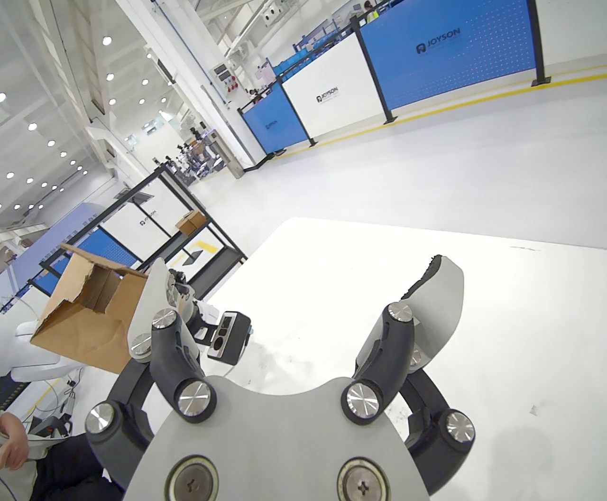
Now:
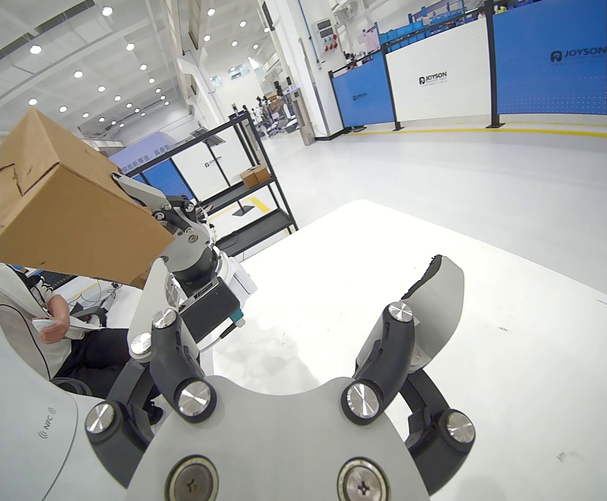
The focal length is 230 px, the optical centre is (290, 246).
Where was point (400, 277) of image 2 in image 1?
[340, 278]
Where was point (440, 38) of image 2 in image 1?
[324, 58]
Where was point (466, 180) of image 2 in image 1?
[384, 171]
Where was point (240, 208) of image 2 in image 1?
[188, 256]
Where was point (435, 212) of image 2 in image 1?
[368, 206]
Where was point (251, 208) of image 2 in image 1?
[199, 252]
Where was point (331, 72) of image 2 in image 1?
[239, 109]
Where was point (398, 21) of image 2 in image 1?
[286, 53]
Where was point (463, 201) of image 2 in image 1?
[387, 190]
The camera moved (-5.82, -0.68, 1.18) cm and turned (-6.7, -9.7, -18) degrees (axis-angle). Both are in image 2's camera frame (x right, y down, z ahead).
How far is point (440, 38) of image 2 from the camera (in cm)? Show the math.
Same point in image 1: (324, 58)
Lens distortion: too large to triangulate
Depth ≈ 230.1 cm
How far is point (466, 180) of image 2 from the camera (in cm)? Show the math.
Same point in image 1: (384, 171)
Lens distortion: too large to triangulate
Depth ≈ 177.8 cm
